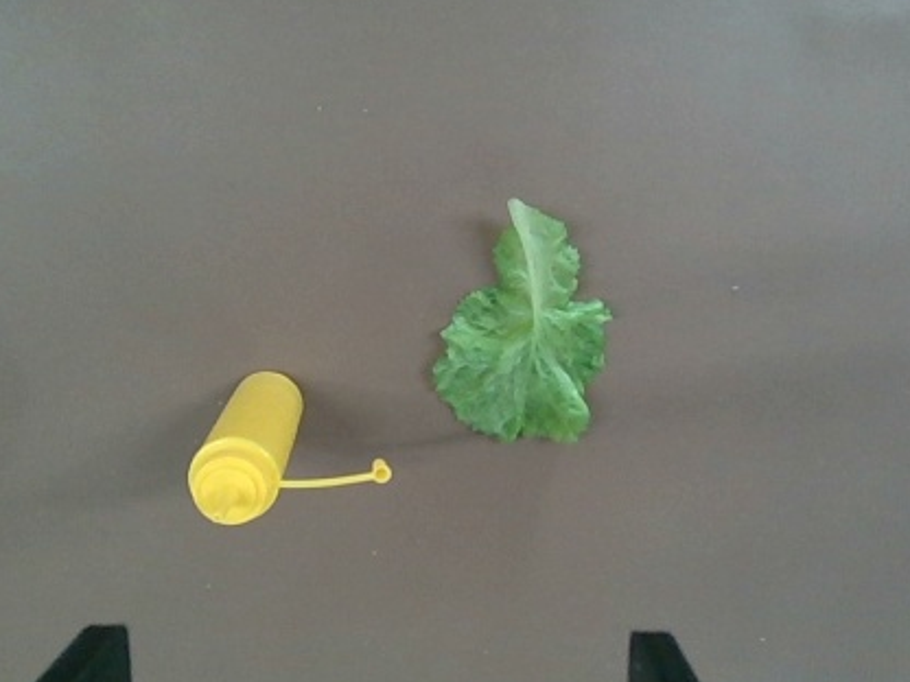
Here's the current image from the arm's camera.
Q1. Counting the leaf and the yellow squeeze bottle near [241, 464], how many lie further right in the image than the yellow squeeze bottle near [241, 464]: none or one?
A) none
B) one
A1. B)

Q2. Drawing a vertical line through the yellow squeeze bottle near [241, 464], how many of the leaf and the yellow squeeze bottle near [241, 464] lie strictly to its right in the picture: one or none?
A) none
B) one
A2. B)

